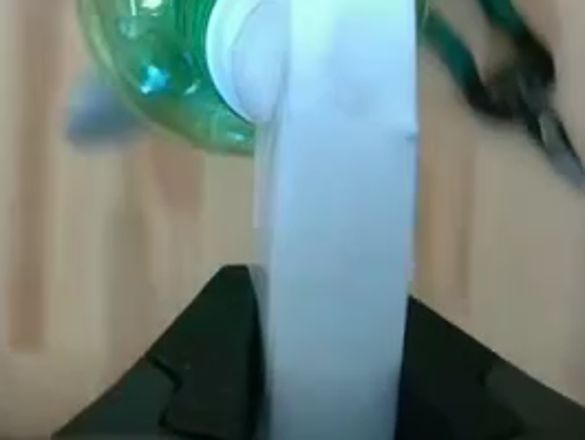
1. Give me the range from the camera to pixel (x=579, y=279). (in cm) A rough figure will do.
37cm
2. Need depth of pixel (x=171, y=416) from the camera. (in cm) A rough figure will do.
6cm
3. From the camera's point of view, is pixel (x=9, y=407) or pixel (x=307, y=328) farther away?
Pixel (x=9, y=407)
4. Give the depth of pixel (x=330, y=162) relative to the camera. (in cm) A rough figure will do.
8cm
